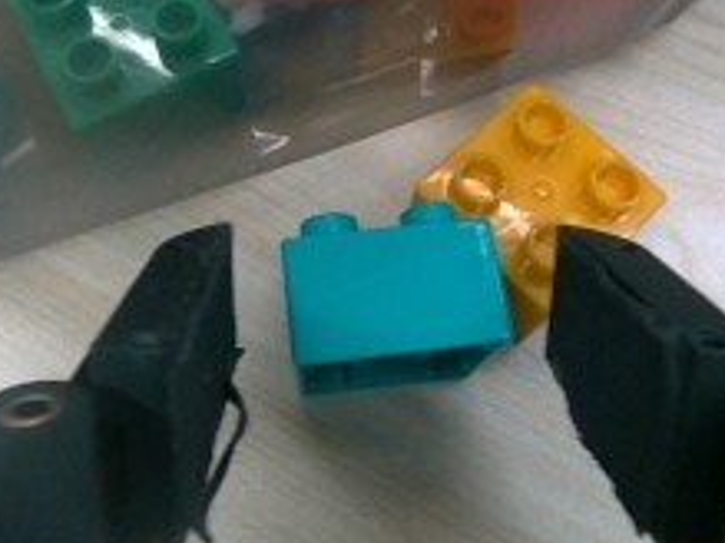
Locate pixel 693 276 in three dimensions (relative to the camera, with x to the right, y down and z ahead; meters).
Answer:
(0.064, 0.001, 0.142)

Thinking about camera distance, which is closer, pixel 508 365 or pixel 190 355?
pixel 190 355

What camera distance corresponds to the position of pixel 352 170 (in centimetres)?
14.5

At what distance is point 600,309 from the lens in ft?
0.27

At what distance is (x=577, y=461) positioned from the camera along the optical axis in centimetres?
13.0

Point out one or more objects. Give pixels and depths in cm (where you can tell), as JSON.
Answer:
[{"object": "flat yellow brick", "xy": [561, 167], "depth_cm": 12.7}, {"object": "green brick", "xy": [120, 18]}]

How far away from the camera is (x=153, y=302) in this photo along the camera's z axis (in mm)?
77

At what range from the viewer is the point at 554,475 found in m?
0.13

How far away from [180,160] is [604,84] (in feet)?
0.30

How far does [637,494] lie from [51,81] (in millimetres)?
81

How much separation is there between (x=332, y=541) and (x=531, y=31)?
0.10 m

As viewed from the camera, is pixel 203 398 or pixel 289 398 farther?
pixel 289 398

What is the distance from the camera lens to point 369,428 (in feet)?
0.43

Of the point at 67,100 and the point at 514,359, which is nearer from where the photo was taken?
the point at 67,100

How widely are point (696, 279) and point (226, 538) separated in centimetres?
10.0

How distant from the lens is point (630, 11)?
136 millimetres

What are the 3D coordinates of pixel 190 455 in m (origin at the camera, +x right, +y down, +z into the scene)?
(-0.018, 0.019, 0.075)

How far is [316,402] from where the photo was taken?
0.430ft
